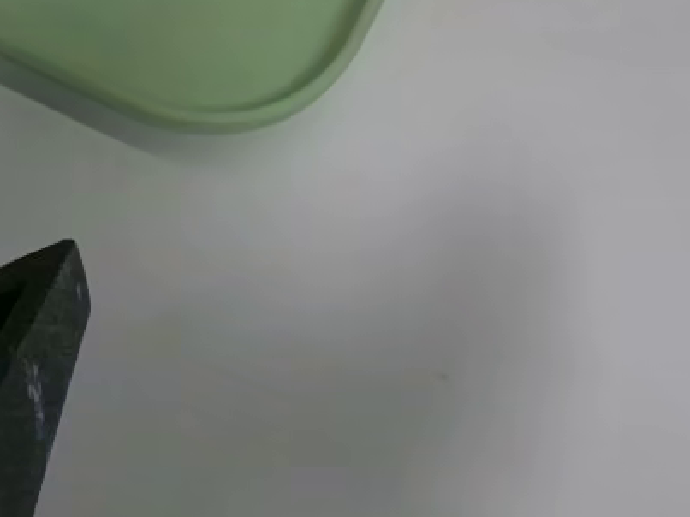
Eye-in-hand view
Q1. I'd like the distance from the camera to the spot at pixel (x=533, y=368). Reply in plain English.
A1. Roughly 0.238 m from the viewpoint.

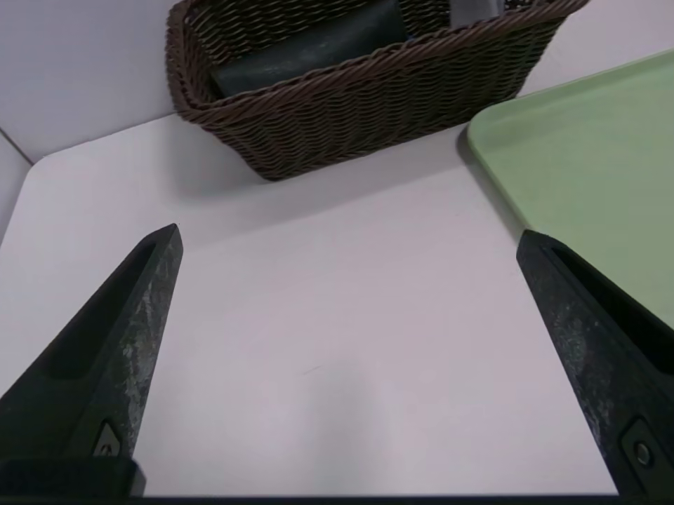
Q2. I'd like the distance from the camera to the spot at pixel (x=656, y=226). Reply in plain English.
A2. Roughly 0.291 m from the viewpoint.

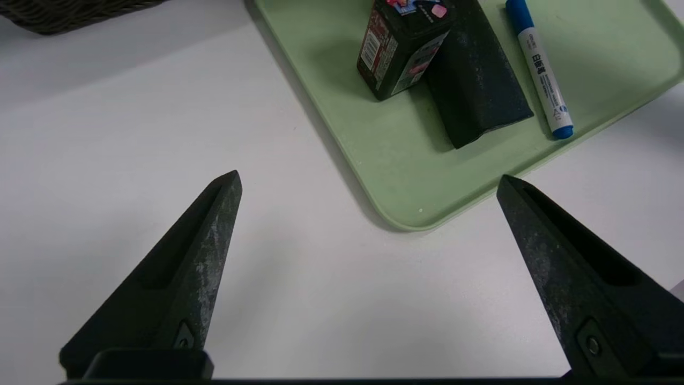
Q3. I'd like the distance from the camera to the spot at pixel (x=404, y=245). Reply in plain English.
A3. Roughly 0.265 m from the viewpoint.

